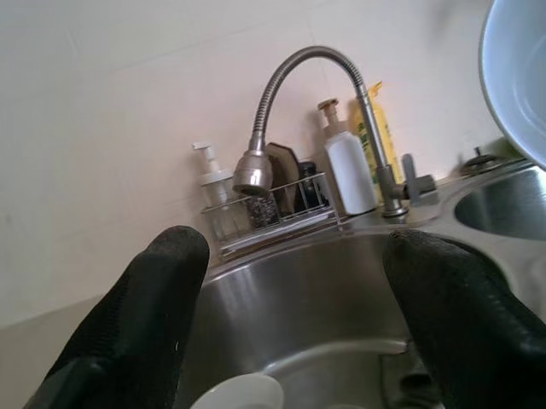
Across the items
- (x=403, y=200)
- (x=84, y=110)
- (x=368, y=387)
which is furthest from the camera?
(x=84, y=110)

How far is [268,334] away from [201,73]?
0.421 m

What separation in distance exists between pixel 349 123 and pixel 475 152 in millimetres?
220

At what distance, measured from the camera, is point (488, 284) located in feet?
0.212

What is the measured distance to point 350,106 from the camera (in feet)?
1.927

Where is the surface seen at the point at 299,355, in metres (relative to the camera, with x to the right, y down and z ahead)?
(0.035, 0.212, 0.492)

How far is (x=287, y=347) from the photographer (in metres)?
0.491

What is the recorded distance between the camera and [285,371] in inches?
18.75

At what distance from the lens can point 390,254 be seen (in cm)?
10.0

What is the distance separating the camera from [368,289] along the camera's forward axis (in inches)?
18.39

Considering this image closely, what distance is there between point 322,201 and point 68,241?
1.366ft

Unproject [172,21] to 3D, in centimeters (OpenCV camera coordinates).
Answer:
(-16.7, -30.1, 55.7)

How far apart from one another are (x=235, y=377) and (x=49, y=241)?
14.74 inches

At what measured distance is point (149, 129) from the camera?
0.564 metres

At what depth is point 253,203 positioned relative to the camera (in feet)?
1.735

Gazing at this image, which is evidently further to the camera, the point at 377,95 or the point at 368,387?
the point at 377,95

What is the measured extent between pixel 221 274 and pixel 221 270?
12mm

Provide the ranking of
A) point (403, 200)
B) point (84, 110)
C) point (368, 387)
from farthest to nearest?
point (84, 110)
point (403, 200)
point (368, 387)

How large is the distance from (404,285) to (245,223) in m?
0.470

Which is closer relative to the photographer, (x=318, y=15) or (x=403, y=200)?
(x=403, y=200)

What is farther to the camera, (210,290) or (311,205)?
(311,205)

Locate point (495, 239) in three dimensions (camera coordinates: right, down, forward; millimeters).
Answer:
(204, 30, 319)

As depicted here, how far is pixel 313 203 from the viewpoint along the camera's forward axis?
1.756ft
